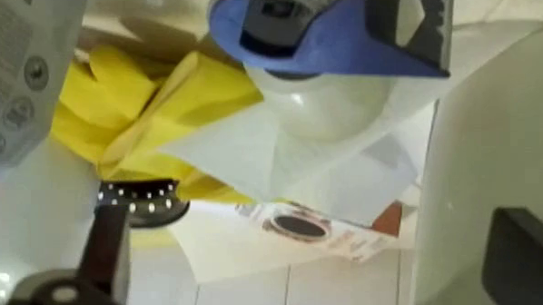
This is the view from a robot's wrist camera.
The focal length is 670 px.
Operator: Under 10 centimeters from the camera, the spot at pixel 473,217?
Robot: No.
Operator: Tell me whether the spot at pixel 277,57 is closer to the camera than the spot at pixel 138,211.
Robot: Yes.
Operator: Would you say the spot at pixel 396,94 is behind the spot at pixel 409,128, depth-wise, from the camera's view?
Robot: No.
